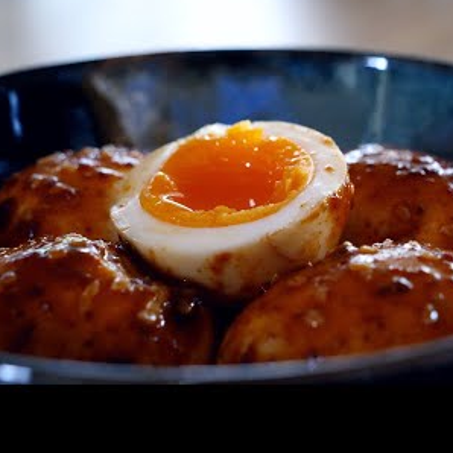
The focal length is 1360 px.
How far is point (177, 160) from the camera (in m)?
0.29
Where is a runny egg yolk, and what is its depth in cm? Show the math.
Location: (227, 178)
Opposite edges: (140, 199), (310, 158)
Span in the image = √((310 − 140)² + (199 − 158)²) = 175 px
True span ≈ 3.7 cm
Distance from the camera = focal length × true span / span in the image = 1360 × 3.7 / 175 = 28.8 cm
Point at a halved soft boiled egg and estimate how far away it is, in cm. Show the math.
Location: (236, 204)
Opposite edges: (117, 225), (351, 186)
Span in the image = √((351 − 117)² + (225 − 186)²) = 237 px
True span ≈ 4.8 cm
Distance from the camera = focal length × true span / span in the image = 1360 × 4.8 / 237 = 27.5 cm
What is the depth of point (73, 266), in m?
0.25
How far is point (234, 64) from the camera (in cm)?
34.9
